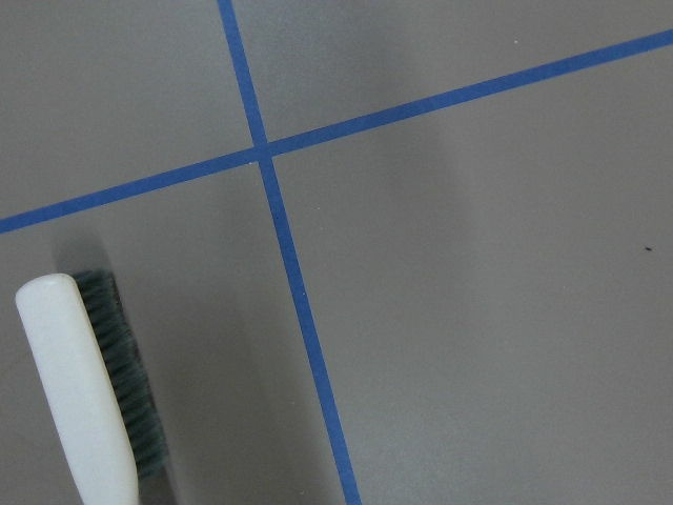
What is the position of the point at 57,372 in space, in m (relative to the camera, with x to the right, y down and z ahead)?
(-0.165, 0.072, 0.286)

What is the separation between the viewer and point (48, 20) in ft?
1.146

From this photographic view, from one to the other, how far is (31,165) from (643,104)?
42.5 centimetres

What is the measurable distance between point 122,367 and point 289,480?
13.9 centimetres

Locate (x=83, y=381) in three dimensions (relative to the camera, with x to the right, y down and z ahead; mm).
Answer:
(-149, 77, 285)

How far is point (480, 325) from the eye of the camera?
325 millimetres

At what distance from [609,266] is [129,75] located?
1.162 ft

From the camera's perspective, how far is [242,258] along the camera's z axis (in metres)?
0.336

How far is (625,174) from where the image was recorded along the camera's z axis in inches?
12.67

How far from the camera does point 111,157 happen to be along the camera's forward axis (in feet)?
1.128

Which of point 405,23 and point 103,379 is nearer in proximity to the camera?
point 103,379

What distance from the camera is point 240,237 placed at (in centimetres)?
33.7

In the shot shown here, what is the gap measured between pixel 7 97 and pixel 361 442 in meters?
0.350

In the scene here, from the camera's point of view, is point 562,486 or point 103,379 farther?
point 562,486

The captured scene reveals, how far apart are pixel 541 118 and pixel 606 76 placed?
5.1 centimetres

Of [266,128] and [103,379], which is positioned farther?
[266,128]

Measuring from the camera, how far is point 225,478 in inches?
13.10

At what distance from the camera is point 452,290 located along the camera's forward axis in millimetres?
327

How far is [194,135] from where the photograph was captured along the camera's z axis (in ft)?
1.117

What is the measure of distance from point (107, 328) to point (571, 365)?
1.037 ft

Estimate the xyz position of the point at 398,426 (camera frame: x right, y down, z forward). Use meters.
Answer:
(0.040, 0.118, 0.326)
